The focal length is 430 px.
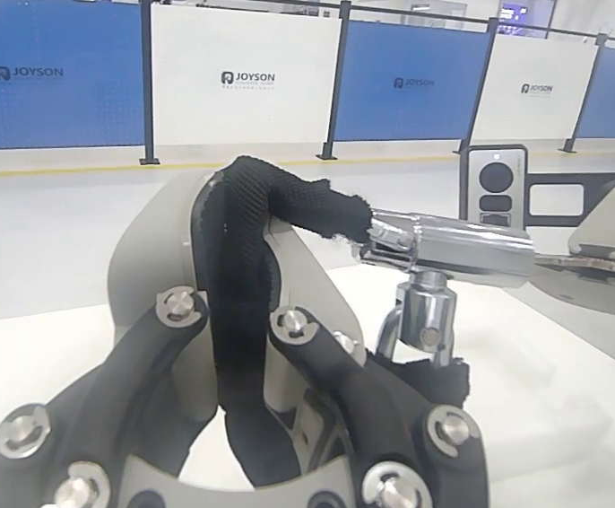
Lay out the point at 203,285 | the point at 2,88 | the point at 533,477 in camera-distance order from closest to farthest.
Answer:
the point at 203,285, the point at 533,477, the point at 2,88

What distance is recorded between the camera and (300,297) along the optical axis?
0.351 feet

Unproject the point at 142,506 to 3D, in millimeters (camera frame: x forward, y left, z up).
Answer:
(62, 24, -37)

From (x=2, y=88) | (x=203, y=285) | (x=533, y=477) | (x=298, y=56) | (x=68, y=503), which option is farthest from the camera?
(x=298, y=56)

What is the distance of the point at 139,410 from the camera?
0.244 ft

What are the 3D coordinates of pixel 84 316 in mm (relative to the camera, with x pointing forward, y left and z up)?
(503, 273, -79)

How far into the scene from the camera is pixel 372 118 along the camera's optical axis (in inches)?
139.35

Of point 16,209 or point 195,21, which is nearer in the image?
point 16,209

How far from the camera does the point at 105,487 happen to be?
59 mm

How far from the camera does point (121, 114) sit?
9.285 feet

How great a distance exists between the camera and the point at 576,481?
1.330 ft

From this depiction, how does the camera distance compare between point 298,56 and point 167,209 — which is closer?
point 167,209

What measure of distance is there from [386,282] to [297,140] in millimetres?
2949

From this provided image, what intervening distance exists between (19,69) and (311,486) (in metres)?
3.198

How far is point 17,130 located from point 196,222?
3.256 meters

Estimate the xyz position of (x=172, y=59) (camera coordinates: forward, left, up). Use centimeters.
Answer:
(276.0, 91.6, 133.5)

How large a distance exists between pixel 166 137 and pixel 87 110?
23.26 inches

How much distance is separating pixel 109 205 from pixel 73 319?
2.091m

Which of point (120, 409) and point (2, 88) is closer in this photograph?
point (120, 409)

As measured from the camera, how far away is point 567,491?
0.394 meters

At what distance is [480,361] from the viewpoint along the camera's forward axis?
1.715ft

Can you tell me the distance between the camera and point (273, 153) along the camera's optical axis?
353.3cm
